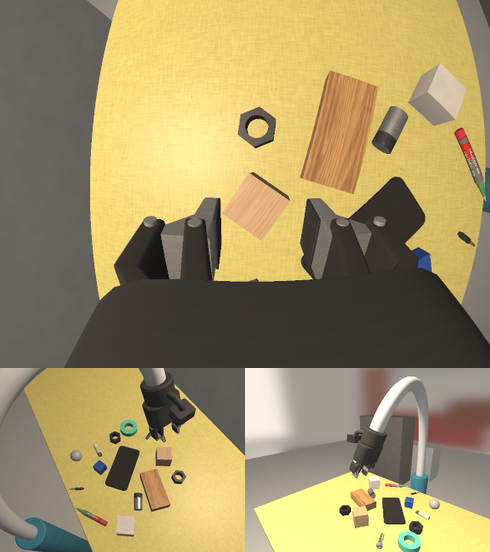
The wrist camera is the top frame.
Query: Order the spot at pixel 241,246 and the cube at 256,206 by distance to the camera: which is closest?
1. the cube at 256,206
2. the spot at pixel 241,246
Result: 1.
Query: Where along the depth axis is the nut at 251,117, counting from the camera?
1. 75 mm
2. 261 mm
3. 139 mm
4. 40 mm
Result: 2.
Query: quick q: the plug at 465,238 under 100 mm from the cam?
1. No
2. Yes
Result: 1.
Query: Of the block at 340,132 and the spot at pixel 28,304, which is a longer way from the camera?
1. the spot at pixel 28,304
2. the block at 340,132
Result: 1.
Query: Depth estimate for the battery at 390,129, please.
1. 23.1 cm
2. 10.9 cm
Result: 1.
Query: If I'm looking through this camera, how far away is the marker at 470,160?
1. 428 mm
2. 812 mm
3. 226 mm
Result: 3.
